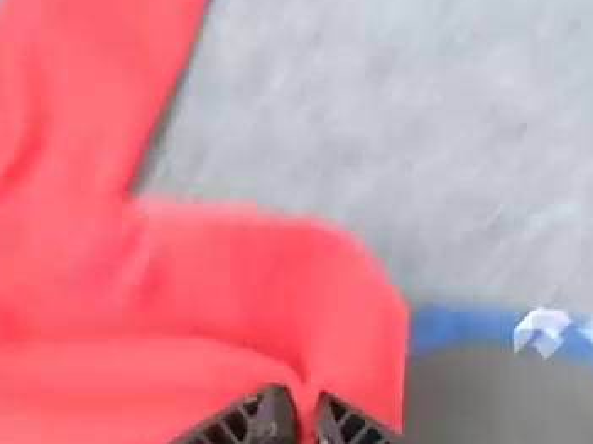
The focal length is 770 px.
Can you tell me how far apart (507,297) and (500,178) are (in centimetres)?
6.2

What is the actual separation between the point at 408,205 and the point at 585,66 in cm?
15.4

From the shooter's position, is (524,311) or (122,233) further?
(524,311)

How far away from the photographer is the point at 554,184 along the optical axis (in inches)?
14.80

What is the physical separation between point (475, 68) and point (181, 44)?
0.151 metres

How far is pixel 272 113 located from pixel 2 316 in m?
0.150

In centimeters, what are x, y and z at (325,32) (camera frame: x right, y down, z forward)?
(1.4, -8.9, 36.8)

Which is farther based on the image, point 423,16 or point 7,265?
point 423,16

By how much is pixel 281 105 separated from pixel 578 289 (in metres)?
0.162

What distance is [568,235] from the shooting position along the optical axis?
364mm

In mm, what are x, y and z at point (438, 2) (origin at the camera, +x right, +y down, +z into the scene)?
(73, -113, 402)

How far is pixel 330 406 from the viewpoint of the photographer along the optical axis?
0.130 metres

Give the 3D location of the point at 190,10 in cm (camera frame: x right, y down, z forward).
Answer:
(-4.5, -9.0, 34.0)

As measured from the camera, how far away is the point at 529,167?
1.229 feet

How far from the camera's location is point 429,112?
1.210ft

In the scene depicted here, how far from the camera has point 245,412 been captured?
0.409ft

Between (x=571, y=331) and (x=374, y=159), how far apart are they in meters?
0.115

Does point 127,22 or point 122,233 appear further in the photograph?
point 127,22

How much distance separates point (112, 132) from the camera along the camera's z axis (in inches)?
10.91

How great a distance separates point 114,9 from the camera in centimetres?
32.0

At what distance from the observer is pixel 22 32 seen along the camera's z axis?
0.285 m
